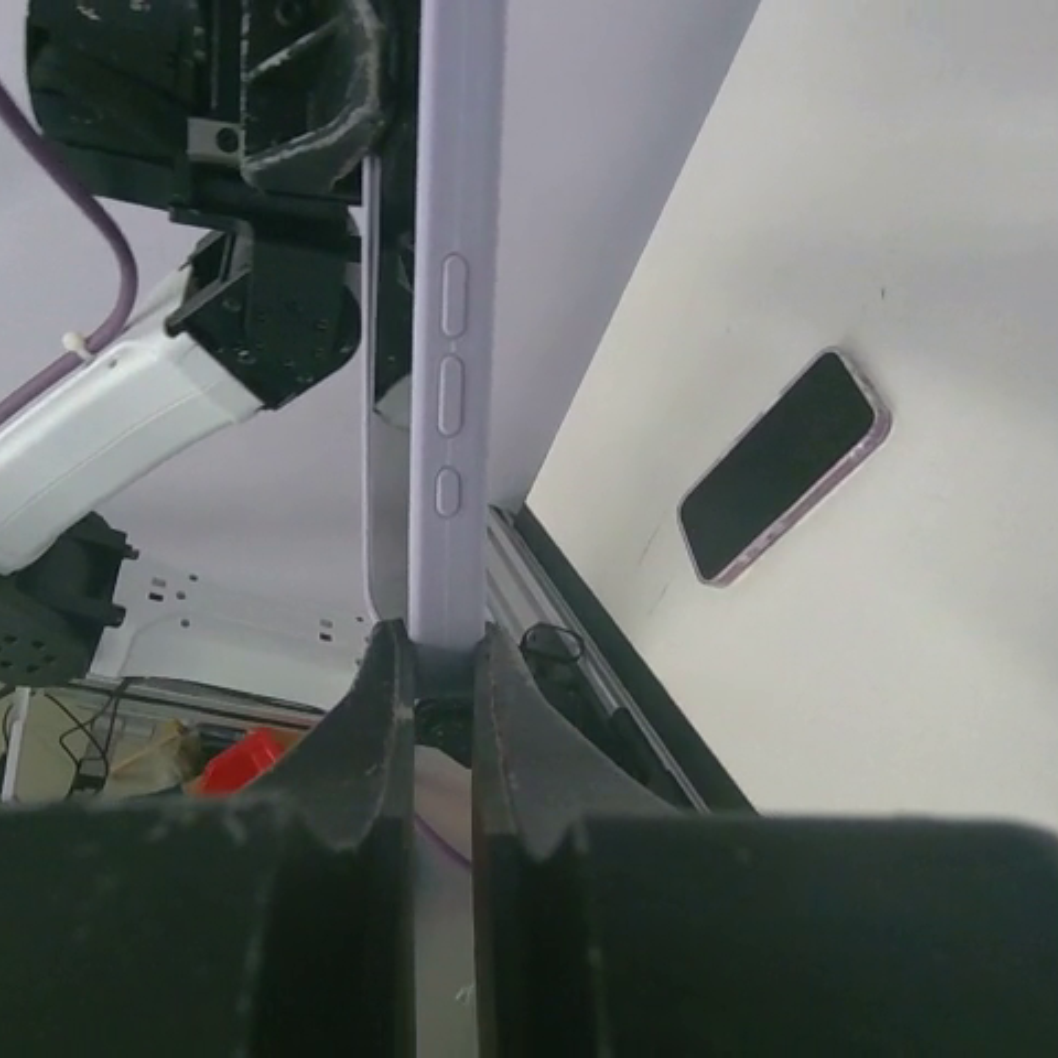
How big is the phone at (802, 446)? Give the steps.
Real size ≈ 14.7 cm
Edges: (693, 556), (867, 381)
Size in pixels = sqrt((867 - 693)^2 + (556 - 381)^2) = 247 px
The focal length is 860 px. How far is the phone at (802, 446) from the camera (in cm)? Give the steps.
Depth = focal length * real size / size in pixels = 860 * 14.7 / 247 = 51.2 cm
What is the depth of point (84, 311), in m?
0.721
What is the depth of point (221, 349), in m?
0.336
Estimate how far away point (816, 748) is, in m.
0.436
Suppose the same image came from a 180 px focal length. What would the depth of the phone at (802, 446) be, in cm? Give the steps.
Depth = focal length * real size / size in pixels = 180 * 14.7 / 247 = 10.7 cm
